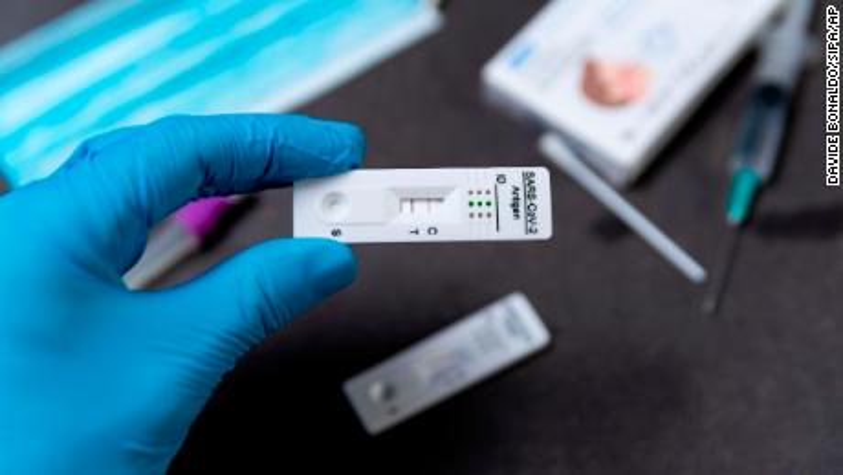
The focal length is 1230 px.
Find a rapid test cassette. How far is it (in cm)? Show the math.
Pixel: (426, 206)
Endpoints: (294, 208), (548, 202)
Size in the image = √((548 − 294)² + (208 − 202)²) = 254 px
Actual size ≈ 7.0 cm
Depth = focal length × actual size ÷ size in the image = 1230 × 7.0 ÷ 254 = 33.9 cm
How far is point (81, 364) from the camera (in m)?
0.324
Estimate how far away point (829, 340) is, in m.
0.419
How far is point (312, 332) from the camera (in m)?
0.422
